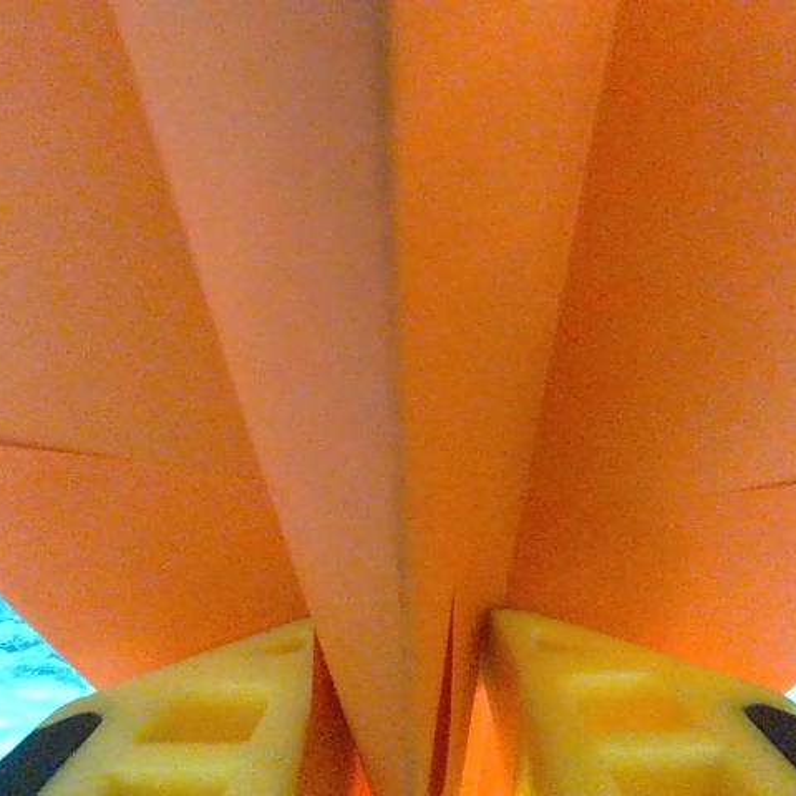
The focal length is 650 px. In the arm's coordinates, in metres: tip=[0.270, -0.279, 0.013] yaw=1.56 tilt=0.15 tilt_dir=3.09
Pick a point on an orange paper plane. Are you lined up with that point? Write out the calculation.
Orange paper plane: at (266, 300)
Spot straight below the gripper: (415, 643)
Offset right in the picture: about -0.012 m
Offset up in the picture: about 0.053 m
Picture right, in the arm's axes = (cos(yaw), sin(yaw)) = (cos(1.56), sin(1.56)) = (0.011, 1.000)
Picture up, in the arm's axes = (-sin(yaw), cos(yaw)) = (-1.000, 0.011)
Move = offset right * picture right + offset up * picture up = -0.012 * (0.011, 1.000) + 0.053 * (-1.000, 0.011) = (-0.053, -0.011) m
New position = tip + move = (0.270, -0.279) + (-0.053, -0.011) = (0.217, -0.290) m
Length of the move = sqrt((-0.053)^2 + (-0.011)^2) = 0.054 m
Lined up (within 0.02 m)? 0.054 >= 0.02, so no
